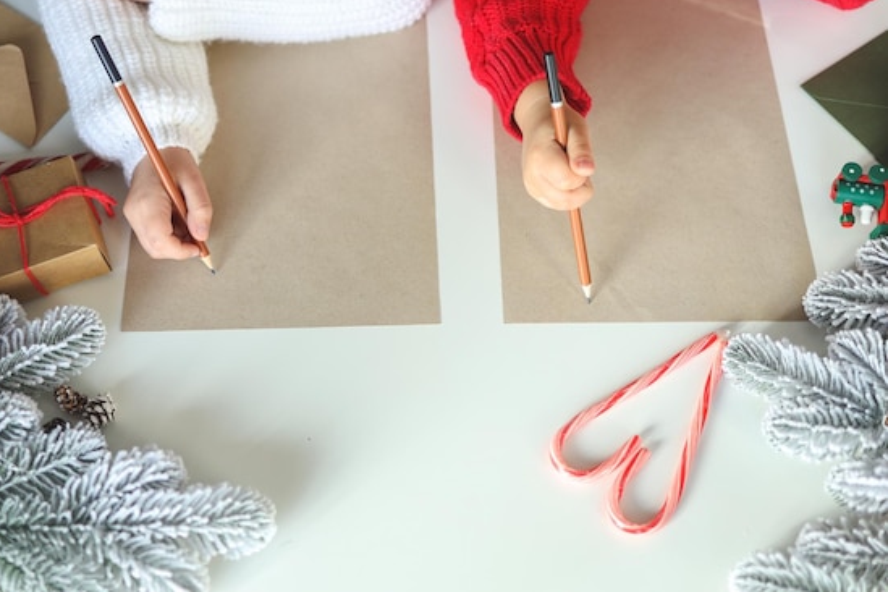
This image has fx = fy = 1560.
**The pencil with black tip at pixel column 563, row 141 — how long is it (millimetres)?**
161 millimeters

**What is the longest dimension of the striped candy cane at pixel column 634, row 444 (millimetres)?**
142 millimeters

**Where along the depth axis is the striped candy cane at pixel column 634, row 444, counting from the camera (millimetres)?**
1040 millimeters

